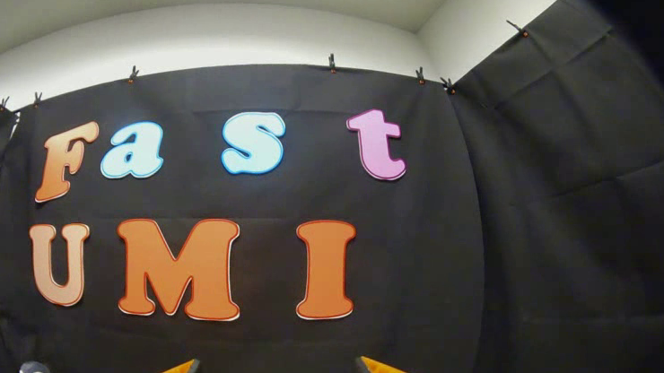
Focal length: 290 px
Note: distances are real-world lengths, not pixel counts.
Measure the straight-line distance from the point at (336, 322) to the point at (170, 161). As the crow flies, the point at (336, 322) to the point at (170, 161) is 30.1 inches.
How distant is the point at (479, 247) from the point at (320, 223)? Going straight from the point at (320, 223) to the point at (479, 247) covers 22.1 inches.
What's the distance between the point at (506, 156) and the point at (257, 295)? The point at (506, 156) and the point at (257, 295) sit about 36.9 inches from each other.
Depth reading at the point at (338, 275)? The distance from the camera to the point at (338, 275) comes out to 31.4 inches.
Could you estimate how far the point at (336, 322) is from the camera? The point at (336, 322) is at a depth of 29.2 inches.
How far off is the point at (257, 295) from whoever took this picture? The point at (257, 295) lies at roughly 28.7 inches from the camera.
Need depth of the point at (320, 223) from the camera. In this image, the depth of the point at (320, 223) is roughly 33.4 inches.
Please tell me the depth of the point at (479, 247) as seen from the camera. The point at (479, 247) has a depth from the camera of 36.1 inches.
